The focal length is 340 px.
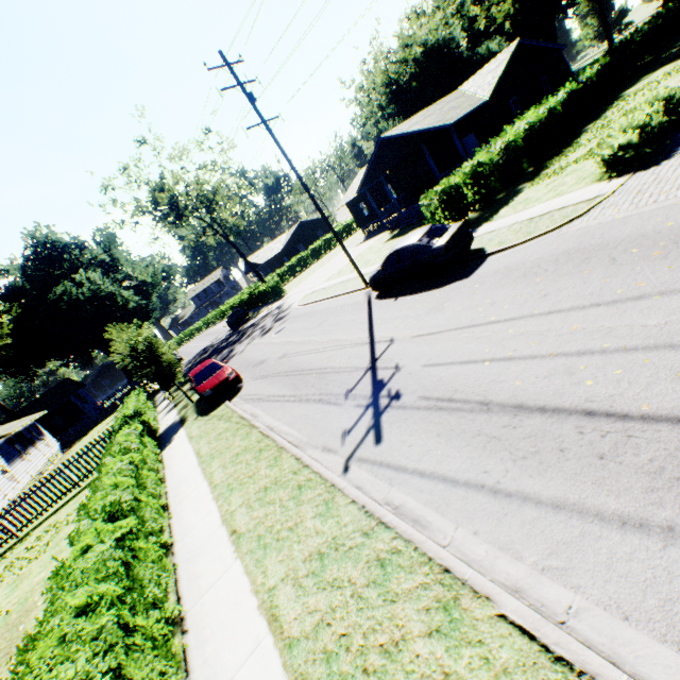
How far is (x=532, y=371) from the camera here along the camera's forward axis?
570cm

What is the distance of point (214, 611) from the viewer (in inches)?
207

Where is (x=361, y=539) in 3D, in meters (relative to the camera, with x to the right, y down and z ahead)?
(0.31, 2.79, 4.76)

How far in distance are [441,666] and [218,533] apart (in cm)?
520

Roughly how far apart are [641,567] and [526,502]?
3.68 ft

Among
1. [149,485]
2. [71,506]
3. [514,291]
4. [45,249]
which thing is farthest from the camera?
[45,249]

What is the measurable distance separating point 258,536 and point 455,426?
3998mm

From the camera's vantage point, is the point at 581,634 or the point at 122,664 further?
the point at 122,664

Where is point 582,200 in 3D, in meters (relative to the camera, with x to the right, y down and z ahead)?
(7.43, -4.28, 10.41)

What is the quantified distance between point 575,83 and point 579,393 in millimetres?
27404

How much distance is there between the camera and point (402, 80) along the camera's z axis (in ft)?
166

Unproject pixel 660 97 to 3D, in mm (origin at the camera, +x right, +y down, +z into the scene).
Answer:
(10865, -8234, 11531)

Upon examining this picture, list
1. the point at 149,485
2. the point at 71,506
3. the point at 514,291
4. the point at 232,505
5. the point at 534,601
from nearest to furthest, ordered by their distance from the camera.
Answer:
1. the point at 534,601
2. the point at 232,505
3. the point at 514,291
4. the point at 149,485
5. the point at 71,506

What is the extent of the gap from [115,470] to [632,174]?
54.6ft

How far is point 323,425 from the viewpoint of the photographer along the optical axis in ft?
27.4

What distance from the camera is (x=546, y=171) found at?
53.7ft

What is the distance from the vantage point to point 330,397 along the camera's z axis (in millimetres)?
9398

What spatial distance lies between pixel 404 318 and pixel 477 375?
4.94m

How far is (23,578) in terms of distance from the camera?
11594 mm

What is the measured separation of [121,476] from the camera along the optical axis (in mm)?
8656

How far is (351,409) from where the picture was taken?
8.21m

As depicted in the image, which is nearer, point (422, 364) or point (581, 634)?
point (581, 634)
